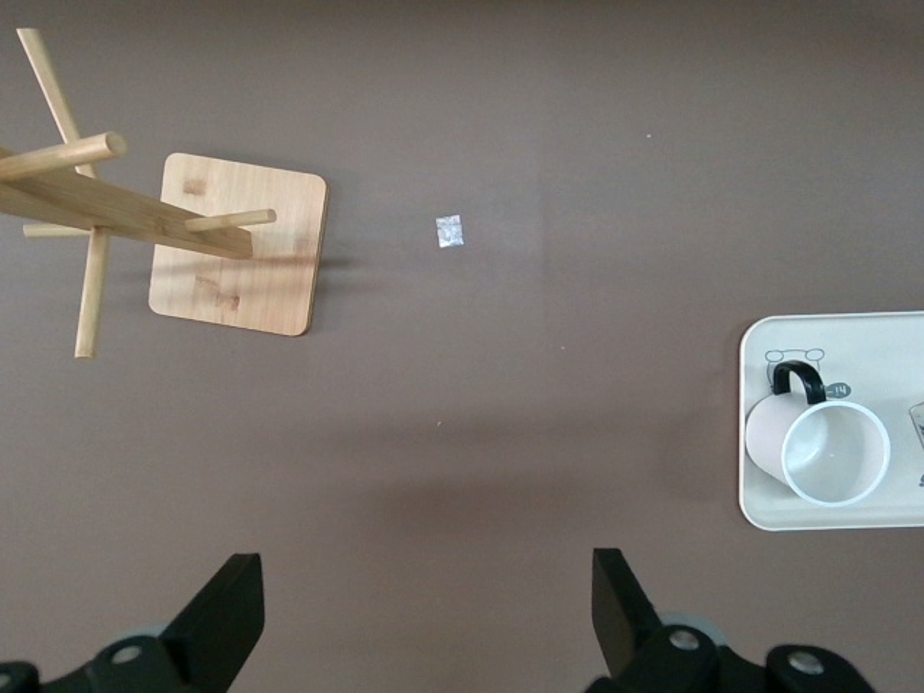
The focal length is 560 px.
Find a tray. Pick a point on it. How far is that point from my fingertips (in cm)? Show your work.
Where the fingertips would meet: pixel (431, 564), depth ≈ 16.4 cm
Tray: pixel (868, 354), depth ≈ 56.0 cm
Ahead = object depth - fingertip depth = 56.0 - 16.4 = 39.6 cm
Right of the fingertips ≈ 41.6 cm
Down from the fingertips ≈ -6.1 cm
Distance = √(ahead² + right² + down²) = √(39.6² + 41.6² + (-6.1)²) = 57.8 cm
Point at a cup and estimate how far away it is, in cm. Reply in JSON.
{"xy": [826, 448], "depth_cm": 56.8}
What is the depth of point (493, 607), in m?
0.585
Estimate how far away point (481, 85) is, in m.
0.545
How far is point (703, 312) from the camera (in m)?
0.559
